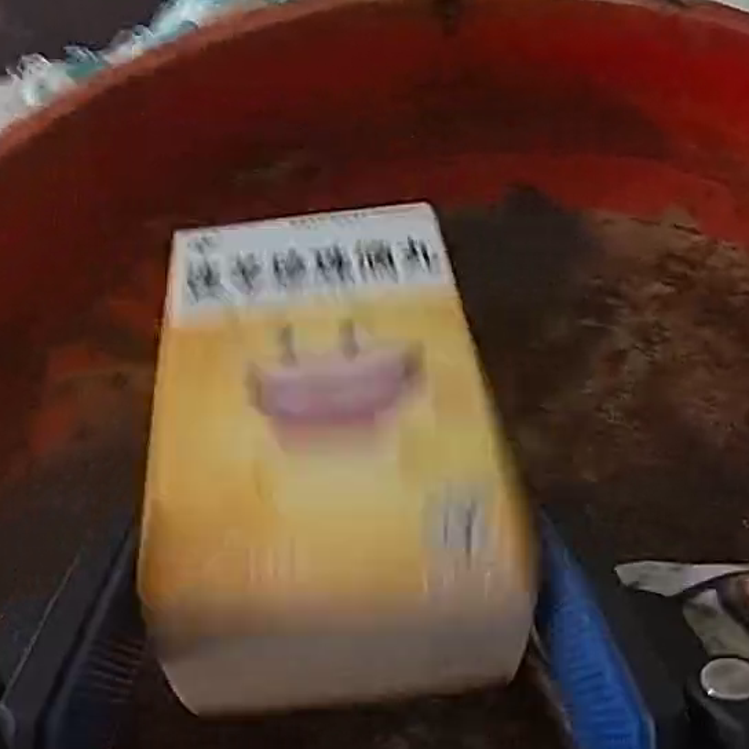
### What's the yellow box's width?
Maybe 2 in.

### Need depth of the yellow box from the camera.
It's roughly 4 in from the lens.

